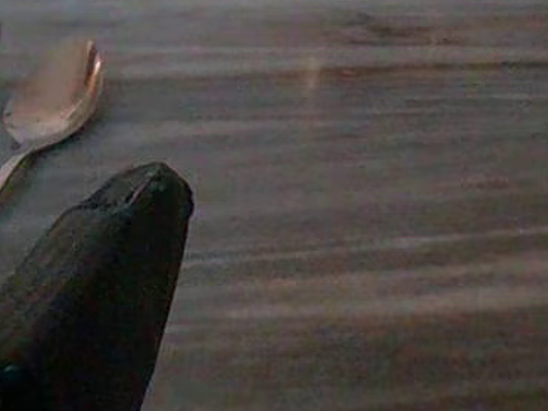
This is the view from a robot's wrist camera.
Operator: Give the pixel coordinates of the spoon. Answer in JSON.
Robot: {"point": [27, 131]}
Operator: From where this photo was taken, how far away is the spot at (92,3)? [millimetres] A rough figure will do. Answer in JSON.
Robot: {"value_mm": 339}
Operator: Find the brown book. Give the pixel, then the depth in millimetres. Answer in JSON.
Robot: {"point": null, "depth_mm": null}
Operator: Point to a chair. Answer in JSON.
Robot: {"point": null}
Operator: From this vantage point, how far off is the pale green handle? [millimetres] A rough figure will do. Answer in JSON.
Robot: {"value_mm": null}
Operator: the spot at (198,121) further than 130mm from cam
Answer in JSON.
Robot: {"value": true}
